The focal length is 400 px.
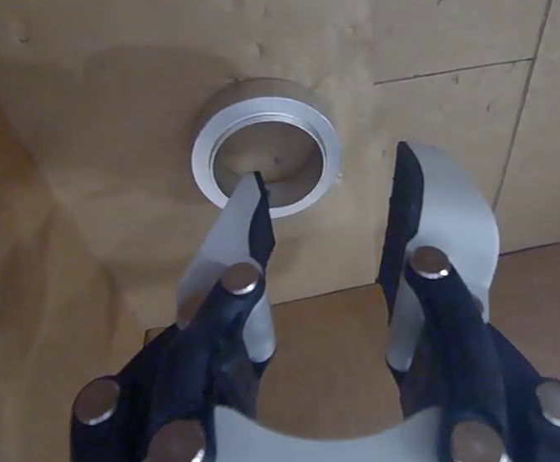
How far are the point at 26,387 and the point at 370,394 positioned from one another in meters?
0.122

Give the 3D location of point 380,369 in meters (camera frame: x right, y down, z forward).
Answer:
(0.043, 0.062, 0.186)

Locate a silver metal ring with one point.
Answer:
(318, 133)

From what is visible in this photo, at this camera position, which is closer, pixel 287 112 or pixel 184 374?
pixel 184 374

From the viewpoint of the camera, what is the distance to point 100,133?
13.5 cm

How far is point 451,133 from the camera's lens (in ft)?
0.487

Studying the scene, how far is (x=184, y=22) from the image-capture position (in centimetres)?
11.0

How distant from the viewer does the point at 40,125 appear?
5.17 inches

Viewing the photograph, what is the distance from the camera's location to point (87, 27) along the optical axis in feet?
0.359

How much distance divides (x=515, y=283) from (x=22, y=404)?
0.201m

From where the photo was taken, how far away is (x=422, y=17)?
0.113m

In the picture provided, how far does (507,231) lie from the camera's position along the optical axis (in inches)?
7.69

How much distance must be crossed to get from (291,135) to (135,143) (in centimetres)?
5.2

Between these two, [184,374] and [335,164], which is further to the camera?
[335,164]

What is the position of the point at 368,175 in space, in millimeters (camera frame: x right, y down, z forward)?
(34, -20, 160)

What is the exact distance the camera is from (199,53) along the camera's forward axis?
0.117 meters

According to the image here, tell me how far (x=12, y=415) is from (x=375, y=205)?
0.132m

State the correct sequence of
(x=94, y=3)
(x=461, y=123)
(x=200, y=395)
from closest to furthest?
(x=200, y=395)
(x=94, y=3)
(x=461, y=123)
